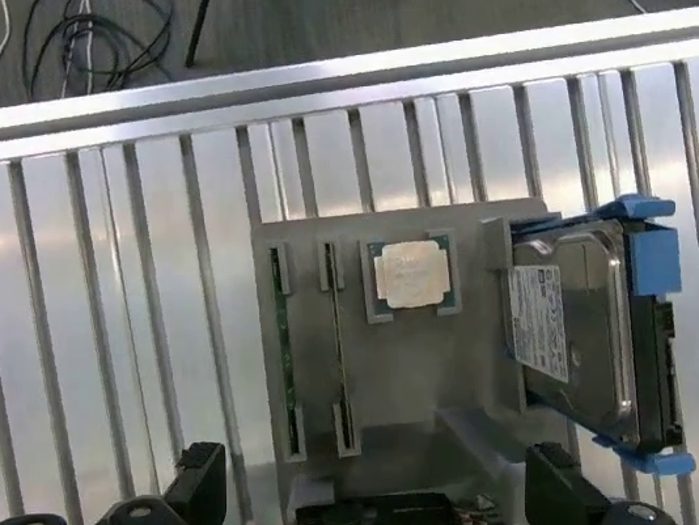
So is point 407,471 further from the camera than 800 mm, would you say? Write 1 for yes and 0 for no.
0
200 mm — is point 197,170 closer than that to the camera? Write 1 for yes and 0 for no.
0
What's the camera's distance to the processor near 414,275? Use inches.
13.6 in
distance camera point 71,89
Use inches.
47.4 in
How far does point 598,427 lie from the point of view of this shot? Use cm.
24.1 cm
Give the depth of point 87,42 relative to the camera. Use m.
1.210 m
